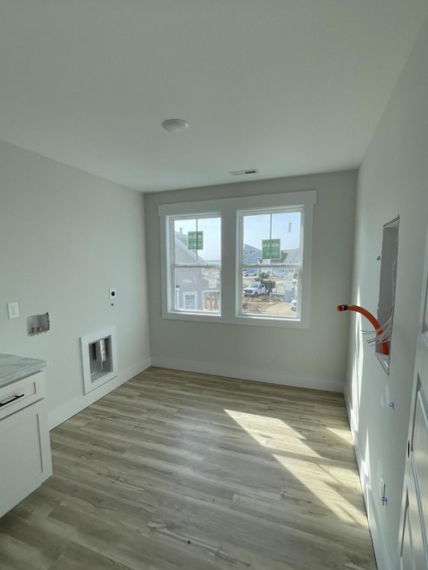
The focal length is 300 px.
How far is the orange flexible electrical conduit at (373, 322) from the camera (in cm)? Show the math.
Opposite edges: (340, 304), (389, 354)
Actual span ≈ 40.3 cm
Span in the image = √((389 − 340)² + (354 − 304)²) = 70 px
Depth = focal length × actual span ÷ span in the image = 300 × 40.3 ÷ 70 = 172.7 cm
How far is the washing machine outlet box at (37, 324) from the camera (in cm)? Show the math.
Opposite edges: (26, 326), (50, 322)
Actual span ≈ 21.2 cm
Span in the image = √((50 − 26)² + (326 − 322)²) = 24 px
Depth = focal length × actual span ÷ span in the image = 300 × 21.2 ÷ 24 = 265.0 cm
